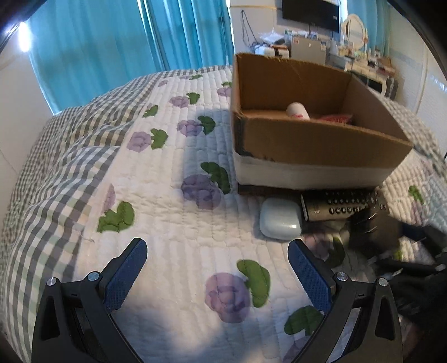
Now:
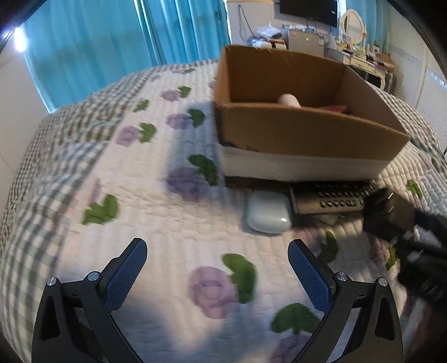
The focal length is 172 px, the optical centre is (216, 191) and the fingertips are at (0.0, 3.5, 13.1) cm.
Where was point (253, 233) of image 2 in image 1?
[265, 239]
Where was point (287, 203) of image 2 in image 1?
[298, 211]
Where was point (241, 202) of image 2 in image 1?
[254, 209]
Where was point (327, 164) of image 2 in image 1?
[336, 173]
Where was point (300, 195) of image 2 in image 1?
[309, 202]
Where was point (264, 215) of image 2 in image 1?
[275, 222]
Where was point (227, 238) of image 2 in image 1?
[241, 245]
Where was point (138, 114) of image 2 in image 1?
[147, 120]
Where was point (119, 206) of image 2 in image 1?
[134, 213]
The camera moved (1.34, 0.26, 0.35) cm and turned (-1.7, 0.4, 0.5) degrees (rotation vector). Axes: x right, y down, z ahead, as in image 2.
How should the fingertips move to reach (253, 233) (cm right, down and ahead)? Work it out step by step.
Same point in image 1: (265, 239)
Lens distortion: too large to triangulate
Depth ~ 16.9 cm
Right of the camera ~ 3.7 cm
Down from the camera ~ 4.3 cm
Offset = (right, down, depth) - fingertips = (3.7, 4.3, 16.9) - (0.0, 3.5, 13.1) = (3.7, 0.8, 3.8) cm
Would closing now pinch that exact spot? no
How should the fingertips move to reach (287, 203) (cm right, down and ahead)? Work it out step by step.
Same point in image 1: (298, 211)
Lens distortion: small
Corrected for the turn = (298, 211) rotated by (1.7, -0.4, -0.5) degrees = (296, 205)
Disparity in x = 296 - 287 = 9 px, too small to triangulate
Depth ~ 17.1 cm
Right of the camera ~ 7.5 cm
Down from the camera ~ 1.3 cm
Offset = (right, down, depth) - fingertips = (7.5, 1.3, 17.1) - (0.0, 3.5, 13.1) = (7.5, -2.2, 4.0) cm
Would closing now pinch that exact spot? no
